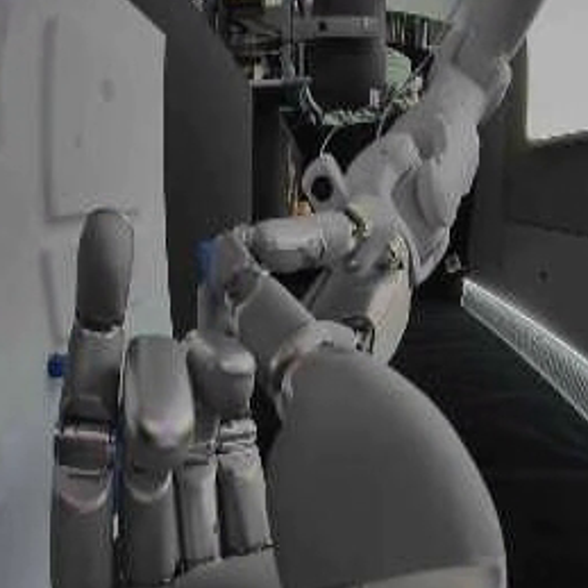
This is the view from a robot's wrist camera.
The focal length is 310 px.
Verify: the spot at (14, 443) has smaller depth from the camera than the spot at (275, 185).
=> Yep
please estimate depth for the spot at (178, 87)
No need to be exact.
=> Around 33 cm
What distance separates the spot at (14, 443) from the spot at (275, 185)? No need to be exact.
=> Around 144 cm
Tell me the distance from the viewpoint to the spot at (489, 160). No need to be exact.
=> Around 238 cm
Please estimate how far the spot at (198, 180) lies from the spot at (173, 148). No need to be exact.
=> Around 8 cm
